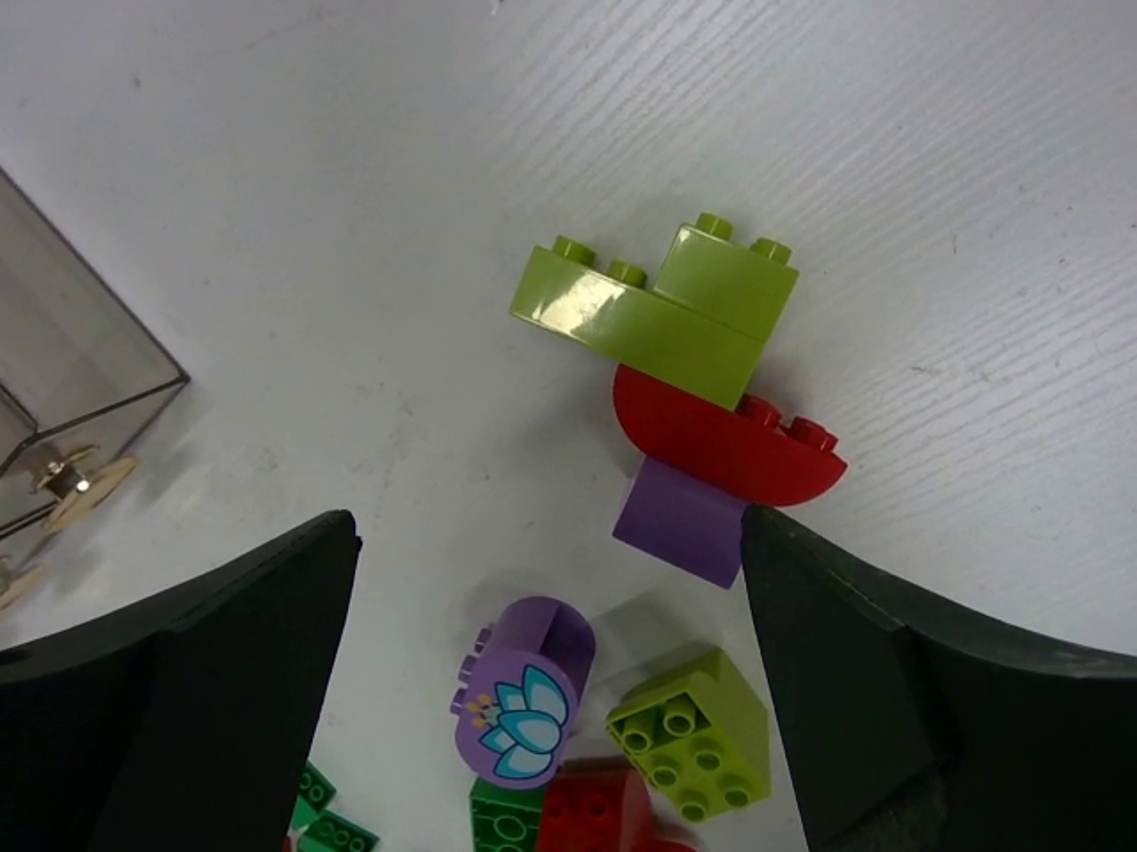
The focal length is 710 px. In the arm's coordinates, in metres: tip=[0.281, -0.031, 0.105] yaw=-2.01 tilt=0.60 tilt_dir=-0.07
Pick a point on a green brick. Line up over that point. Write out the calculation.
Green brick: pixel (693, 726)
Where the gripper would land: (618, 412)
Offset right in the image ≈ 0.031 m
Offset up in the image ≈ -0.089 m
Image right, in the arm's axes = (cos(yaw), sin(yaw)) = (cos(-2.01), sin(-2.01)) = (-0.425, -0.905)
Image up, in the arm's axes = (-sin(yaw), cos(yaw)) = (0.905, -0.425)
Move = offset right × image right + offset up × image up = 0.031 × (-0.425, -0.905) + (-0.089) × (0.905, -0.425) = (-0.094, 0.010) m
Target = tip + move = (0.281, -0.031) + (-0.094, 0.010) = (0.187, -0.021) m
Length of the move = √((-0.094)² + 0.010²) = 0.095 m
Lined up before moving (within 0.02 m)? 0.095 ≥ 0.02, so no
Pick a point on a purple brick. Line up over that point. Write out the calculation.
Purple brick: pixel (684, 522)
Where the gripper would land: (618, 412)
Offset right in the image ≈ 0.027 m
Offset up in the image ≈ -0.013 m
Image right, in the arm's axes = (cos(yaw), sin(yaw)) = (cos(-2.01), sin(-2.01)) = (-0.425, -0.905)
Image up, in the arm's axes = (-sin(yaw), cos(yaw)) = (0.905, -0.425)
Move = offset right × image right + offset up × image up = 0.027 × (-0.425, -0.905) + (-0.013) × (0.905, -0.425) = (-0.023, -0.019) m
Target = tip + move = (0.281, -0.031) + (-0.023, -0.019) = (0.258, -0.050) m
Length of the move = √((-0.023)² + (-0.019)²) = 0.030 m
Lined up before moving (within 0.02 m)? 0.030 ≥ 0.02, so no
